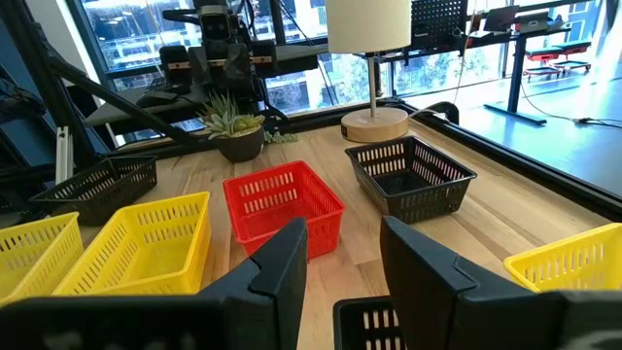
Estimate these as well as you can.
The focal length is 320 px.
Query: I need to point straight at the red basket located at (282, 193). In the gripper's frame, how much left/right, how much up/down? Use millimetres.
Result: Move the gripper 57mm to the left and 125mm down.
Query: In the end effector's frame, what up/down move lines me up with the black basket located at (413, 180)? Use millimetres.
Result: Go 115mm down.
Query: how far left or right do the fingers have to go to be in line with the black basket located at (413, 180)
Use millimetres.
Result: 136mm to the right or so.
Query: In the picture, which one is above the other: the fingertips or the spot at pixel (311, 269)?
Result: The fingertips appear above the spot at pixel (311, 269) in the picture.
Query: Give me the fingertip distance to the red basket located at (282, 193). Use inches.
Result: About 13.5in.
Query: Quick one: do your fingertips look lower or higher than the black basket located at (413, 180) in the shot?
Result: The fingertips are lower in the shot.
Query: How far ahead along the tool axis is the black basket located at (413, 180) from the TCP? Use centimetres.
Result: Around 34.3cm to go.
